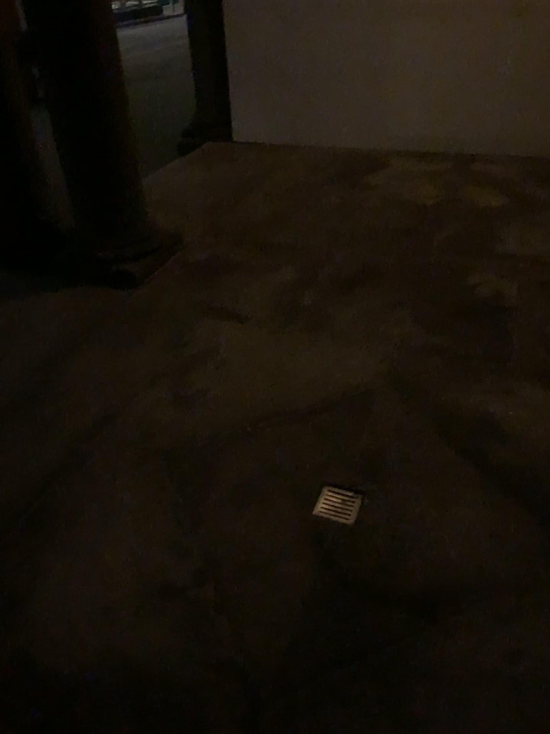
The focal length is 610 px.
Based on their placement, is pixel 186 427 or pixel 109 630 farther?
pixel 186 427

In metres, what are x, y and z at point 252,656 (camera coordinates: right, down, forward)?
(-0.06, 0.78, 1.58)

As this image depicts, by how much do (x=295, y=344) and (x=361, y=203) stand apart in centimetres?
189

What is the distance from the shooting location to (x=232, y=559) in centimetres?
185

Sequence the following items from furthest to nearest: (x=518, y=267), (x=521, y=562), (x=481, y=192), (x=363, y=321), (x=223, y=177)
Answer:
(x=223, y=177), (x=481, y=192), (x=518, y=267), (x=363, y=321), (x=521, y=562)

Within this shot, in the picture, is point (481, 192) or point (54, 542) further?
point (481, 192)

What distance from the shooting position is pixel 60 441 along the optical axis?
7.70 feet

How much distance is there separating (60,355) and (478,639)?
214cm

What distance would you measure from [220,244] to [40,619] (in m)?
2.64

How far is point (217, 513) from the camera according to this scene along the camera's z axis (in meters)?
2.01

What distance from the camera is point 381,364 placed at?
2.69 metres

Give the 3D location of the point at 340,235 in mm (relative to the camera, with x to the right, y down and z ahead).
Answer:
(433, -798, 3902)

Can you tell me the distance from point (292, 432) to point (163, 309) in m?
1.21

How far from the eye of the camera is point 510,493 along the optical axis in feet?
6.67

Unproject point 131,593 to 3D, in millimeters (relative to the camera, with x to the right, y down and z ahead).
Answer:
(-413, 681, 1762)

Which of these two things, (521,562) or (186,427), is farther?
(186,427)

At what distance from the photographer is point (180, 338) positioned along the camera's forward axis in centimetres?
294

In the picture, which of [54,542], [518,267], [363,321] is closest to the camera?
[54,542]

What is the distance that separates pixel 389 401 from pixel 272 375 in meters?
0.52

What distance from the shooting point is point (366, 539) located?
74.6 inches

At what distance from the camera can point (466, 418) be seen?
92.7 inches

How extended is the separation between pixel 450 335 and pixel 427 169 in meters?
2.60

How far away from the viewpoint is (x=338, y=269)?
3.50 m
